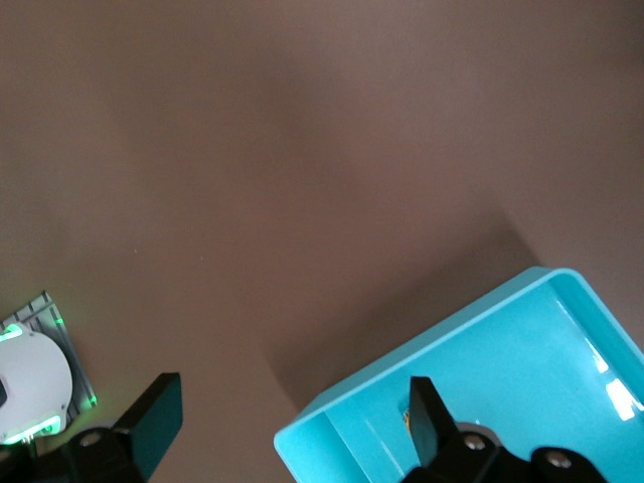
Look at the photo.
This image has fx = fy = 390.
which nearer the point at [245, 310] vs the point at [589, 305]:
The point at [589, 305].
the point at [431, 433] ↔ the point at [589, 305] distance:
27 centimeters.
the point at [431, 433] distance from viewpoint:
12 centimeters.
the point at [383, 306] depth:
44 centimeters.
